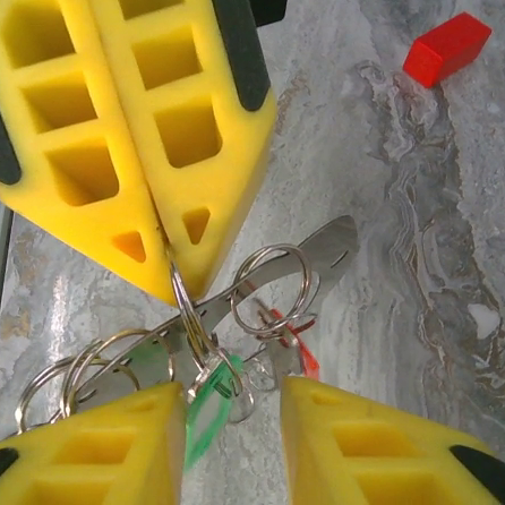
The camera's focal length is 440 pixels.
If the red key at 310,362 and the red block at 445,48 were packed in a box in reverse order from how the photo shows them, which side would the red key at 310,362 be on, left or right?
Right.
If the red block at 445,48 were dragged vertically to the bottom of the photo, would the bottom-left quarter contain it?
No.
